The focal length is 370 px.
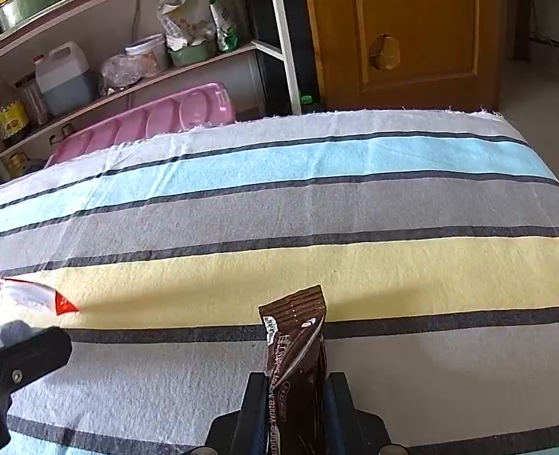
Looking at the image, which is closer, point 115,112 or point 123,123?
point 123,123

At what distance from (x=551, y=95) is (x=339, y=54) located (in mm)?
1480

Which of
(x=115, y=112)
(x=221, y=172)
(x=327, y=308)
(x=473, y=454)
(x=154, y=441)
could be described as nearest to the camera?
(x=473, y=454)

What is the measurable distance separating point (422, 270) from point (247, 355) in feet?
0.274

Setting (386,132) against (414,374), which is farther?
(386,132)

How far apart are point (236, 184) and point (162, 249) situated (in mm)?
63

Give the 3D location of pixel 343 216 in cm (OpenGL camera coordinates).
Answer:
(3.3, 0.6, -18.8)

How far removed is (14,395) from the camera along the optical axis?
0.443ft

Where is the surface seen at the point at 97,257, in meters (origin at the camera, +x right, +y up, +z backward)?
(-0.109, -0.014, -0.202)

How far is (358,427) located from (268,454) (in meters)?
0.031

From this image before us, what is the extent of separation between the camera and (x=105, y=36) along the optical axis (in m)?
1.028

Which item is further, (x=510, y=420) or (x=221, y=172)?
(x=221, y=172)

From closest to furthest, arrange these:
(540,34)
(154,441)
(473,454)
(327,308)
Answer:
(473,454) < (154,441) < (327,308) < (540,34)

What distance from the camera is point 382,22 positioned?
3.263ft

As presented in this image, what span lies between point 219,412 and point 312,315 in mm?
49

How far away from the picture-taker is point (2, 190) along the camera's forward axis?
1.088ft

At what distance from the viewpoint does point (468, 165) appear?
0.210 meters

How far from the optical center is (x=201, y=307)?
0.520 feet

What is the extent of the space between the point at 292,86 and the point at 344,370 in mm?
920

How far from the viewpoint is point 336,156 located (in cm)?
23.5

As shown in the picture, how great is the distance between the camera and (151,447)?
0.111 meters

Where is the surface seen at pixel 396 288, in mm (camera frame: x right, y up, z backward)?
(49, -25, -148)

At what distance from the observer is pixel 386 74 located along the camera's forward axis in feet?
3.621
